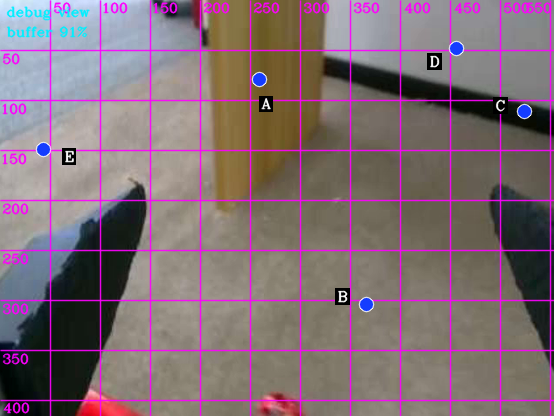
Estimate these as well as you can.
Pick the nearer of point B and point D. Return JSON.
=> {"answer": "point B"}
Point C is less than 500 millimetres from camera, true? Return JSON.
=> {"answer": false}
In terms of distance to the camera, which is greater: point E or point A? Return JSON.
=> {"answer": "point E"}
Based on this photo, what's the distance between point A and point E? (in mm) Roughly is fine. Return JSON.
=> {"answer_mm": 522}
